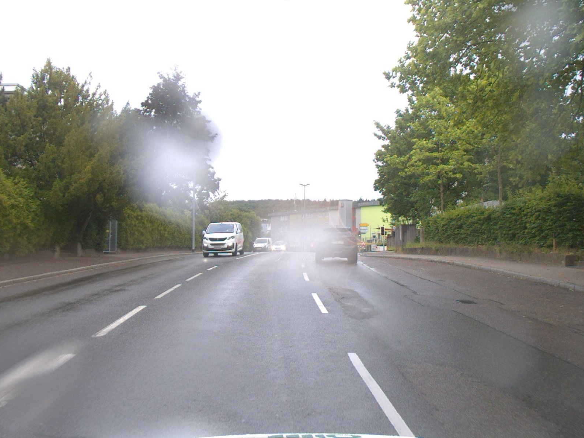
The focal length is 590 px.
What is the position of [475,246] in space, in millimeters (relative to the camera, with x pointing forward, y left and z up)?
(27596, -8525, -1228)

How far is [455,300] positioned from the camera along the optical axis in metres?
12.6

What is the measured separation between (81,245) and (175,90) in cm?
2567

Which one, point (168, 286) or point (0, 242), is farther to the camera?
point (0, 242)

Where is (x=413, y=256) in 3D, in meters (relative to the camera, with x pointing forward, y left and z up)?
(29.27, -6.03, -1.77)

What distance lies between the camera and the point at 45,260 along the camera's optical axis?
24.4 m

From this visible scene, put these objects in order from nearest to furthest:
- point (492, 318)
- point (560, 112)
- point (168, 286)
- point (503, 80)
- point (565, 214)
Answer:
point (492, 318)
point (168, 286)
point (503, 80)
point (560, 112)
point (565, 214)

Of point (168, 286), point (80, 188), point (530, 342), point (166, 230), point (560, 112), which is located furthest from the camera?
point (166, 230)

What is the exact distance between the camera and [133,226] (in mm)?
36578

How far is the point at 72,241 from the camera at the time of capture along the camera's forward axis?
2900 centimetres

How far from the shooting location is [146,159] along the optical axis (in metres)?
27.2

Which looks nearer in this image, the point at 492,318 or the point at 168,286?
the point at 492,318

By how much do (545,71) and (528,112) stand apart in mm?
3493

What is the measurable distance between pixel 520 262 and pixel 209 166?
3644cm

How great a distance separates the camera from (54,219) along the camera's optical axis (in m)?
25.6

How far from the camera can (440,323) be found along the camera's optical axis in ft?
30.4

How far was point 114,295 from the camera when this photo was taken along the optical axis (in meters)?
12.4

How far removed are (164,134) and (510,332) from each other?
4369cm

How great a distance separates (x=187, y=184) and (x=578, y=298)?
4189 centimetres

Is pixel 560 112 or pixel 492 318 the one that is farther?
pixel 560 112

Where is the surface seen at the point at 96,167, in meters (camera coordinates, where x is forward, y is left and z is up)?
(24.38, 8.12, 2.04)

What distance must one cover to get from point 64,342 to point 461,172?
106 feet

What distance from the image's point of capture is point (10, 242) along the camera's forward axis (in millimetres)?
21369
